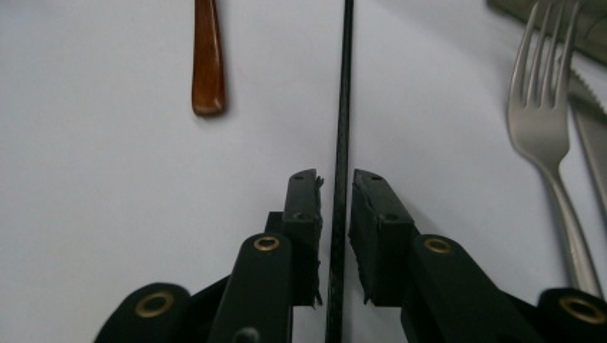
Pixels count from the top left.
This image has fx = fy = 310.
In three-dimensional space, how far apart are the fork at 549,120 and the surface at 447,36? A rough figure will do. Say it as you would aloud.
fifty-nine millimetres
Please report the distance between the lens and the fork at 549,120. A rough figure will do. Say it as you would aloud.
one hundred thirty millimetres
Let me check the distance from the surface at 268,190 to the surface at 298,147. A rough figure will do. Say it as you would aloud.
twenty-three millimetres
Give the depth of the surface at 268,190 relative to the camera. A rough figure will do. Say it as you would aloud.
one hundred twenty-nine millimetres
